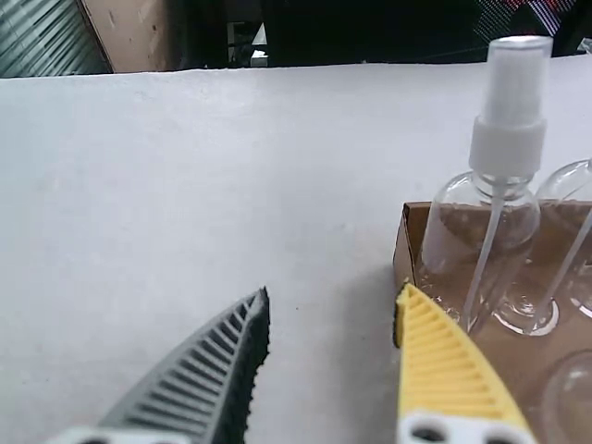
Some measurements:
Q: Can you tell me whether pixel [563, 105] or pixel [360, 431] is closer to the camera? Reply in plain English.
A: It looks like pixel [360, 431] is nearer.
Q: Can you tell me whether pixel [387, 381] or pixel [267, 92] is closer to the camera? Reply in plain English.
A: It looks like pixel [387, 381] is nearer.
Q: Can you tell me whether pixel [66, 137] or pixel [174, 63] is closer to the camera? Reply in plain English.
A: It looks like pixel [66, 137] is nearer.
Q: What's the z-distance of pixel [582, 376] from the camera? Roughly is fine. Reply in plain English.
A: Looks like 21 centimetres.
